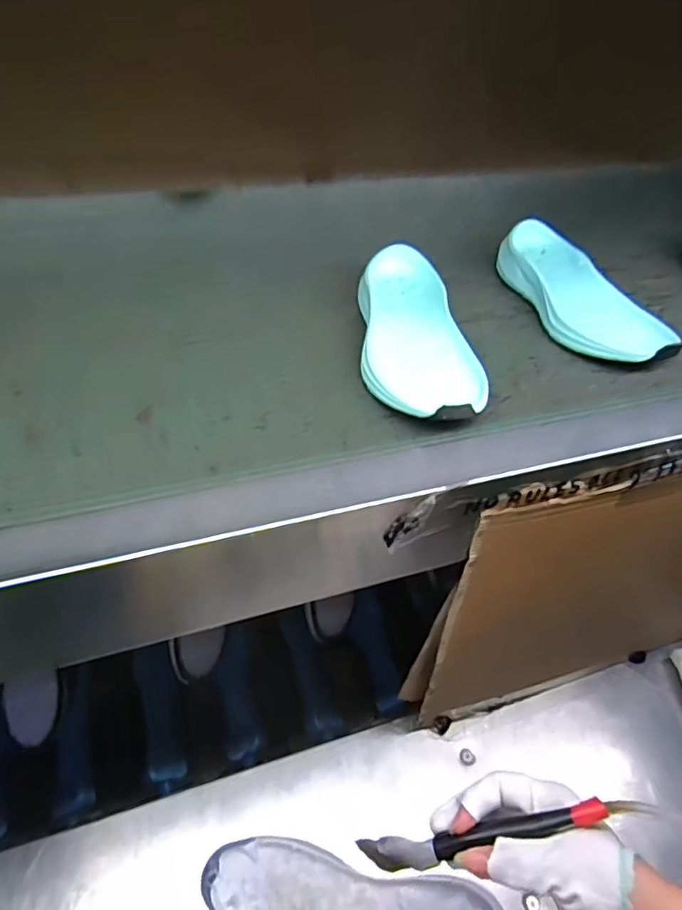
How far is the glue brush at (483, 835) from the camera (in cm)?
36.7
